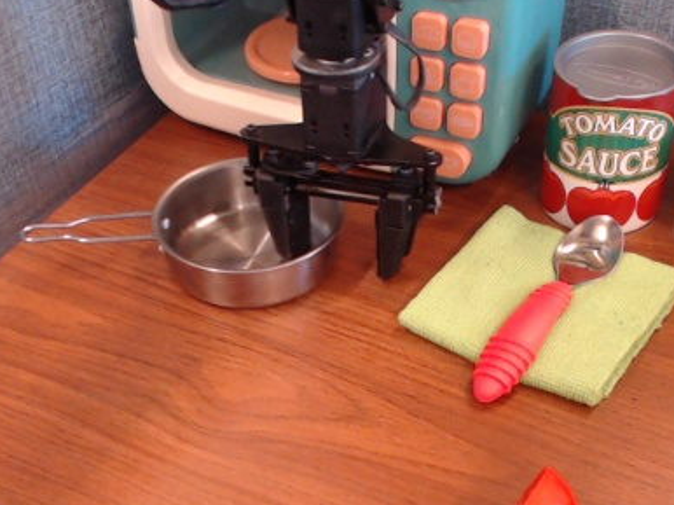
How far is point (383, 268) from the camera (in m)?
0.537
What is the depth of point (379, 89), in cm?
51.2
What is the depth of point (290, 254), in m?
0.554
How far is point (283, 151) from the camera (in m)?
0.532
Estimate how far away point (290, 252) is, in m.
0.554
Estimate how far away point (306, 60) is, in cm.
47.9
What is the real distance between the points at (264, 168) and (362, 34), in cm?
8.8
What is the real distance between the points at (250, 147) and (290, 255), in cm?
5.9
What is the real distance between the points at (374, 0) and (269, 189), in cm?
11.0
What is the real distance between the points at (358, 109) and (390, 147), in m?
0.030
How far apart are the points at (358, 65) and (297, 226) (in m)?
0.105
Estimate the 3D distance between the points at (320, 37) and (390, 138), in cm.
6.6
